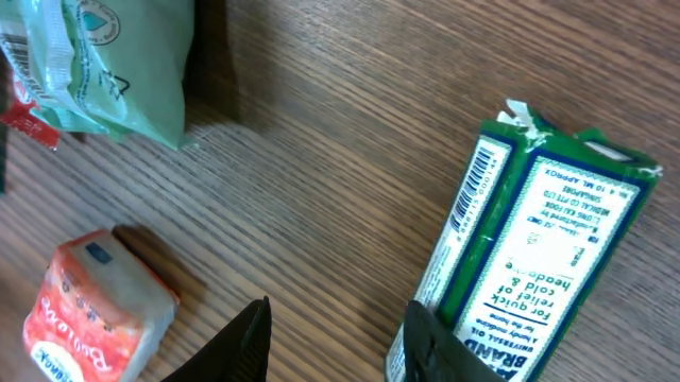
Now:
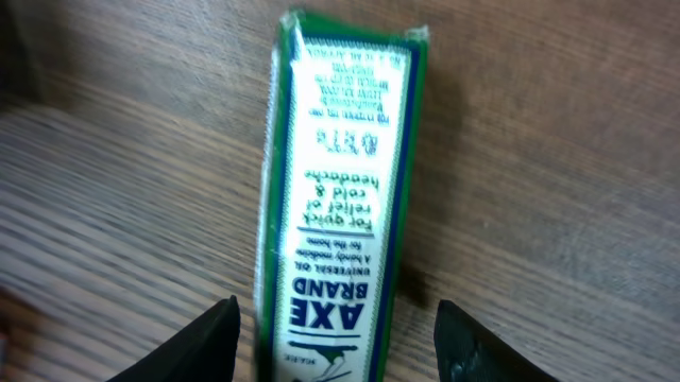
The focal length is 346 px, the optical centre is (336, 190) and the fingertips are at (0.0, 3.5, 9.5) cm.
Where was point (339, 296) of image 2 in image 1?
[500, 361]
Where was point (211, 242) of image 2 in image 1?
[368, 268]
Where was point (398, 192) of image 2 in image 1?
[580, 296]
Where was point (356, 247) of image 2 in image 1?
[529, 330]
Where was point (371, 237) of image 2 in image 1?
[544, 325]
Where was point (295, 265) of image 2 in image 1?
[472, 330]
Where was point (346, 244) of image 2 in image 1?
[522, 326]
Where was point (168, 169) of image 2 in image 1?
[343, 201]
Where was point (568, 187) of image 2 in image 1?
out of view
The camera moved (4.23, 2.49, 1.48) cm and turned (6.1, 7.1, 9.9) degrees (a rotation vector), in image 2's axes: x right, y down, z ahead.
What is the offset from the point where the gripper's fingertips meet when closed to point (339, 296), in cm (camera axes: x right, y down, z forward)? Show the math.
Match in image 1: (500, 361)
Lens distortion: small
With the camera's turn undone = (500, 361) rotated by (-6.1, -7.1, -9.9) degrees = (487, 370)
Parallax in x = 487 - 339 = 148 px
Pixels from centre = 487 - 336 = 151 px
Depth = (focal length * move right - pixels from centre * move ahead) / parallax = (346 * 4.23 - 151 * 1.48) / 148 = (1463.58 - 223.48) / 148 = 1240.1 / 148 = 8.4 cm
Right of the camera = (x - centre x) * depth / focal length = (339 - 336) * 8.4 / 346 = 0.1 cm
Down from the camera = (y - centre y) * depth / focal length = (296 - 190) * 8.4 / 346 = 2.6 cm
Offset = (right, down, depth) - fingertips = (0.1, 2.6, 8.4) - (0.0, 3.5, 9.5) = (0.1, -0.9, -1.1) cm
Between the fingers? maybe
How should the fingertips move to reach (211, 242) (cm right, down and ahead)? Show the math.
Match in image 1: (368, 268)
Lens distortion: small
With the camera's turn undone = (368, 268) rotated by (-6.1, -7.1, -9.9) degrees = (342, 304)
Parallax in x = 342 - 211 = 131 px
Pixels from centre = 342 - 336 = 6 px
Depth = (focal length * move right - pixels from centre * move ahead) / parallax = (346 * 4.23 - 6 * 1.48) / 131 = (1463.58 - 8.88) / 131 = 1454.7 / 131 = 11.1 cm
Right of the camera = (x - centre x) * depth / focal length = (211 - 336) * 11.1 / 346 = -4.0 cm
Down from the camera = (y - centre y) * depth / focal length = (242 - 190) * 11.1 / 346 = 1.7 cm
Offset = (right, down, depth) - fingertips = (-4.0, 1.7, 11.1) - (0.0, 3.5, 9.5) = (-4.0, -1.8, 1.6) cm
Between the fingers? no
